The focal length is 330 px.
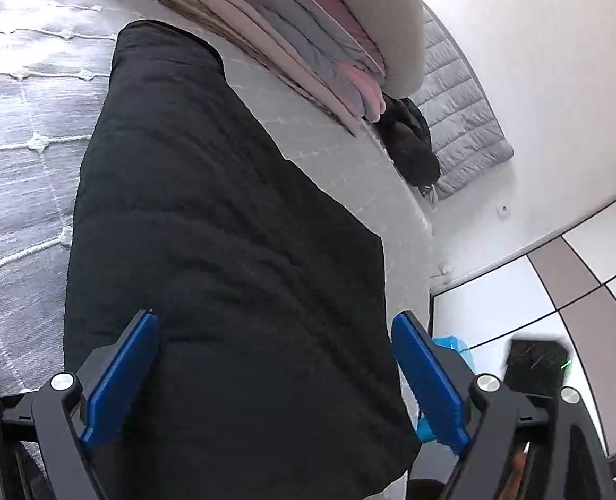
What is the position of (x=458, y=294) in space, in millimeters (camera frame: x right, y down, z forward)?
(1183, 358, 2375)

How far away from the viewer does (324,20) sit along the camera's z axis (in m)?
0.574

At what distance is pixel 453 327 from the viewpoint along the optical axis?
2100 mm

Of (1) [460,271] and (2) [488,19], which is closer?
(2) [488,19]

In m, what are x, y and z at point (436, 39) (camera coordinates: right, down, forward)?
(0.838, -1.268, 1.604)

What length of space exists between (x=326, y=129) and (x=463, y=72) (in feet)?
4.958

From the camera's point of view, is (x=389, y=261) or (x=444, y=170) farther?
(x=444, y=170)

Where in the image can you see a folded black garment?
(212, 263)

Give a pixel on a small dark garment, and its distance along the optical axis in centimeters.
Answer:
(413,141), 139.9 centimeters

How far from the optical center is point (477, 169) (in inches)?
74.80

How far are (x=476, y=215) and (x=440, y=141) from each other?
651 mm

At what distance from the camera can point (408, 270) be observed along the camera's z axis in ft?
3.168

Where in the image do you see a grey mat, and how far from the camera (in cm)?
[461, 114], 177.7 cm

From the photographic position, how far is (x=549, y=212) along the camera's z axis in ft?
6.291

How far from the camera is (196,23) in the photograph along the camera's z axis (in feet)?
1.486

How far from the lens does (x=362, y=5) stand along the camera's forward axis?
0.555m

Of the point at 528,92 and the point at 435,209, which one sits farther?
the point at 435,209

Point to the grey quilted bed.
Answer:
(10, 104)

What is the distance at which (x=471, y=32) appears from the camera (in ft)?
5.095

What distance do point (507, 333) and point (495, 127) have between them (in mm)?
1271

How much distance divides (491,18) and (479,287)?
6.217 feet
